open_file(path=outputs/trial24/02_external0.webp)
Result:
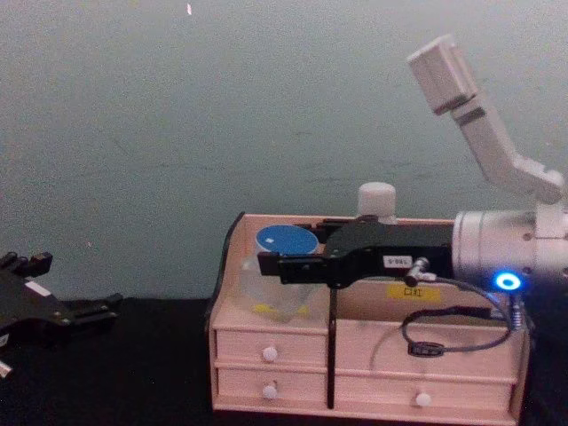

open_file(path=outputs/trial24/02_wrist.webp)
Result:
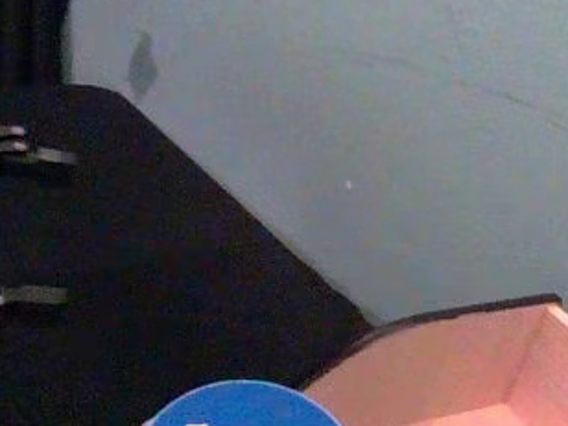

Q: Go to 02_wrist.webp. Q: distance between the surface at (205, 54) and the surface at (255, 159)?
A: Around 11.5 centimeters.
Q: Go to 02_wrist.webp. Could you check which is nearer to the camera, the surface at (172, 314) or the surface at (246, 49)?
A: The surface at (172, 314), I think.
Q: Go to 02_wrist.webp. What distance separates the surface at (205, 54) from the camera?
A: It's about 65.5 centimeters away.
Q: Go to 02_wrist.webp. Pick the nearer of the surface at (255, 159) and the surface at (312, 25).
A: The surface at (312, 25), I think.
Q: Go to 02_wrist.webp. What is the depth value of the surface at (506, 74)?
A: Depth: 39.5 centimeters.
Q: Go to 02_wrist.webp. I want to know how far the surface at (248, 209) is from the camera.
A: Approximately 63.6 centimeters.
